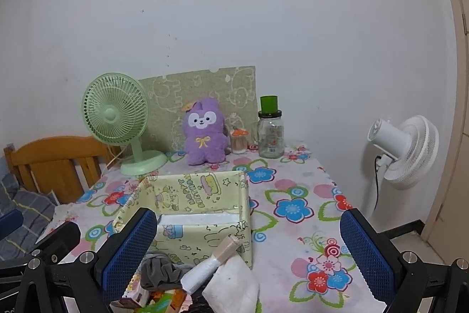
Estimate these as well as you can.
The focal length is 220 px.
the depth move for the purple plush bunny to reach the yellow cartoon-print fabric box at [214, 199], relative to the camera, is closer
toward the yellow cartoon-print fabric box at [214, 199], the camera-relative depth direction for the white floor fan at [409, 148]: closer
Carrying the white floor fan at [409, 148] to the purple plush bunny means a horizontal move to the left in the frame.
